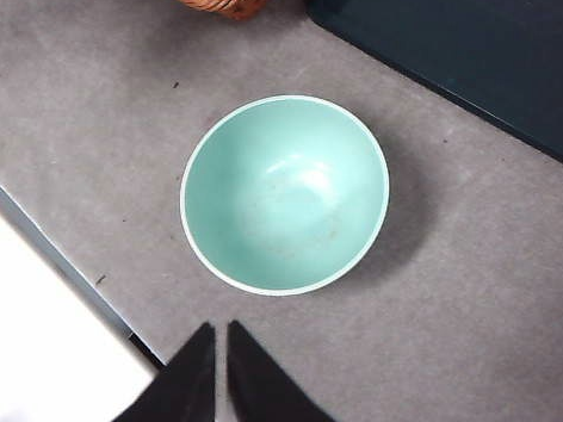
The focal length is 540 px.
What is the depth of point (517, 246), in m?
0.312
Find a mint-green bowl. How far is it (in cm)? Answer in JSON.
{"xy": [284, 194], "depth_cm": 36.2}
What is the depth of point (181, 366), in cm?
9.8
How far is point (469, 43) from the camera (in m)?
0.354
